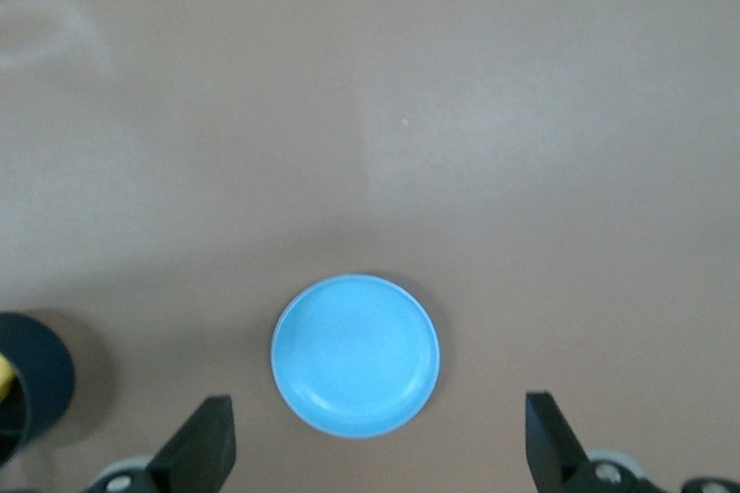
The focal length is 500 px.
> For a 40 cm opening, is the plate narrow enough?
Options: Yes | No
Yes
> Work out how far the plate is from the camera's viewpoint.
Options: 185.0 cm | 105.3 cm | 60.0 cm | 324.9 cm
60.0 cm
